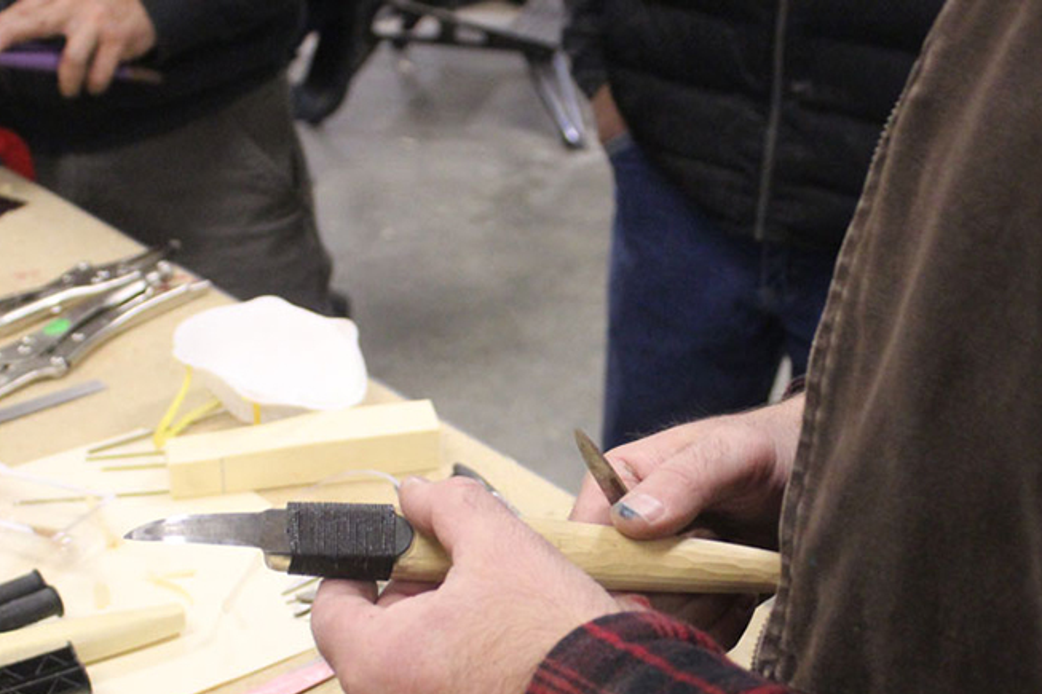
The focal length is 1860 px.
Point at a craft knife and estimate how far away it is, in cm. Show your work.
Location: (426, 560)
Edges: (136, 528), (779, 570)
Span in pixels = sqrt((779 - 136)^2 + (570 - 528)^2) = 644 px
Real span ≈ 24.4 cm
Distance from the camera = focal length * real span / span in pixels = 1860 * 24.4 / 644 = 70.5 cm
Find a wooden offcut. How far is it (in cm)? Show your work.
Location: (305, 449)
Edges: (168, 471), (434, 431)
Span in pixels = sqrt((434 - 168)^2 + (471 - 431)^2) = 269 px
Real span ≈ 14.6 cm
Distance from the camera = focal length * real span / span in pixels = 1860 * 14.6 / 269 = 101.0 cm
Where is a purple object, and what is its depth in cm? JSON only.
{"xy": [10, 56], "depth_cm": 131.1}
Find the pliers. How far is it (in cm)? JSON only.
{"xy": [66, 339], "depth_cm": 114.9}
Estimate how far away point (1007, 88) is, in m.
0.585
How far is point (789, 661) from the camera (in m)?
0.711
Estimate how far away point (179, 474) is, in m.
0.997
